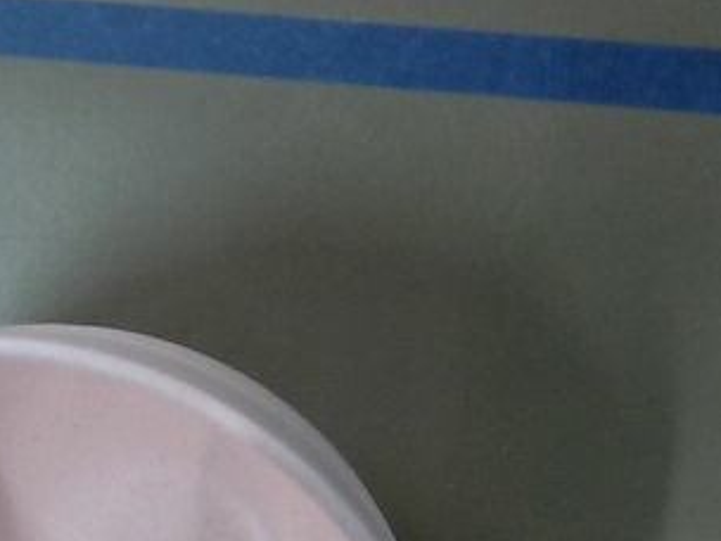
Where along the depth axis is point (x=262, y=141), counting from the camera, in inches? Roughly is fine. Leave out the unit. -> 7
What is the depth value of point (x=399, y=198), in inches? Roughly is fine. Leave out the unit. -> 7
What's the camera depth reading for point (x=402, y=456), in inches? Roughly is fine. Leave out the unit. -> 8
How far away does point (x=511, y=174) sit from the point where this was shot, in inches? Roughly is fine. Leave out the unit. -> 7
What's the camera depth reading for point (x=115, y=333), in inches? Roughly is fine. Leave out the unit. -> 7
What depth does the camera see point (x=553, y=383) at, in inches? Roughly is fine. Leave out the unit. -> 8
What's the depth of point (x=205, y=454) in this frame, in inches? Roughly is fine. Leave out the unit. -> 8
